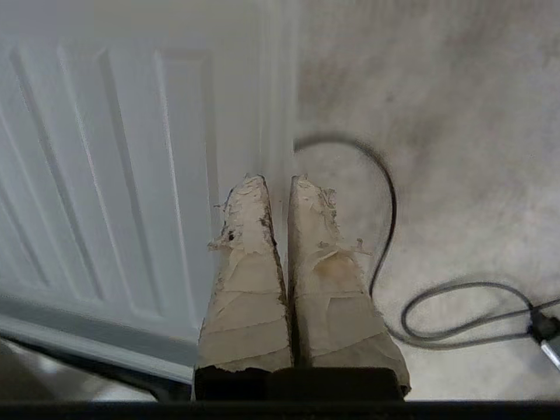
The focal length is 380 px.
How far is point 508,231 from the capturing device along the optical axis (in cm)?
55.2

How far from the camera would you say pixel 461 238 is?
1.785ft

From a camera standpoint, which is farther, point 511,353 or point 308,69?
point 511,353

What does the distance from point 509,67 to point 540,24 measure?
5.3 centimetres

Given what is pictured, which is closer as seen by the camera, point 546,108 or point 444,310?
point 546,108

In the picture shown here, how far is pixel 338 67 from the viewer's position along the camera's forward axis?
0.454 m

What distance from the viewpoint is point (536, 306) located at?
57.5 centimetres

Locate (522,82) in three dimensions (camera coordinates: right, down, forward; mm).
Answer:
(292, -154, 480)

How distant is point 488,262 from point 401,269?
129mm

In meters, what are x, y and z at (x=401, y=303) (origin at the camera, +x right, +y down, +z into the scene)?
(0.178, 0.139, 0.578)

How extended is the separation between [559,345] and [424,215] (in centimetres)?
31.5

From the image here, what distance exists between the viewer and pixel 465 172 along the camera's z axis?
510mm

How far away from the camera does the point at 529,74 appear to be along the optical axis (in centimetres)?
47.8

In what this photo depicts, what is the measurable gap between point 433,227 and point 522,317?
23.4 centimetres

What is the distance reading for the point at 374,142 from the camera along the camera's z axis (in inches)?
19.15

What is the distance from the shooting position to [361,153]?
0.490m

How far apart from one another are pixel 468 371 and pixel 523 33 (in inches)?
20.16

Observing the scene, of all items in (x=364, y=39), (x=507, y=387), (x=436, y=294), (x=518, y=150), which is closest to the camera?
(x=364, y=39)

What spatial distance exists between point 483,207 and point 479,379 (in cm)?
32.3

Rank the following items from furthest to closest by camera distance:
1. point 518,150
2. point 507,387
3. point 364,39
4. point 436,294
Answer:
point 507,387 → point 436,294 → point 518,150 → point 364,39

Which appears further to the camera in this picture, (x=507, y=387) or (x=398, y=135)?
(x=507, y=387)

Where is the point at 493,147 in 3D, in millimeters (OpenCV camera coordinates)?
(271, -79, 504)

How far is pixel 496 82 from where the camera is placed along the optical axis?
1.563 ft
